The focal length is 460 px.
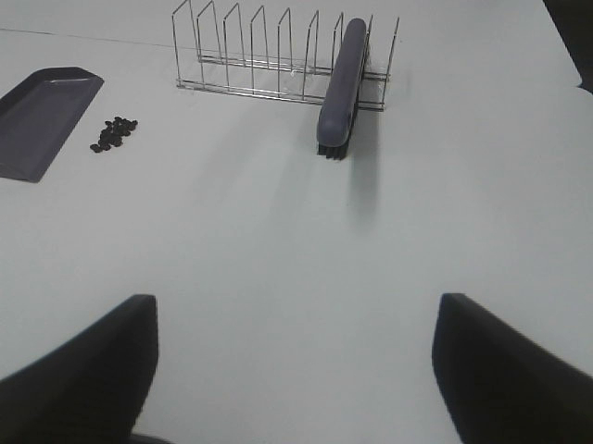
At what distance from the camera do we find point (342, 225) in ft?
1.594

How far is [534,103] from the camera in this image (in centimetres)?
65.0

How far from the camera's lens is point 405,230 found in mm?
482

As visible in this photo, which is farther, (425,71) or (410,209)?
(425,71)

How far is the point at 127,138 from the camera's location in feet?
1.918

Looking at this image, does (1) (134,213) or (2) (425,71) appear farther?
(2) (425,71)

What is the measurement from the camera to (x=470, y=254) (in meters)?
0.460

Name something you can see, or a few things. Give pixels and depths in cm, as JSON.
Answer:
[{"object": "brush", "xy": [342, 89], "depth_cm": 44.7}]

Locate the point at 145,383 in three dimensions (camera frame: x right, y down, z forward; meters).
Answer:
(-0.036, 0.042, 0.110)

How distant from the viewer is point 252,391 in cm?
36.3

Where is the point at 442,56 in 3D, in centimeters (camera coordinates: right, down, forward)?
(23.1, -23.7, 74.1)

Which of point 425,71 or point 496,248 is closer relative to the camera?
point 496,248

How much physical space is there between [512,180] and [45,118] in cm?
58.4

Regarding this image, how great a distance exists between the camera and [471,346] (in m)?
0.100

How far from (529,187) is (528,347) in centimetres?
49.2

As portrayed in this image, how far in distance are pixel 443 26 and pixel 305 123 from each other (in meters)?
0.377

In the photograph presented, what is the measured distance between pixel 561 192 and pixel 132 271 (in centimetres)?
46.5

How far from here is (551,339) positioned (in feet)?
1.304
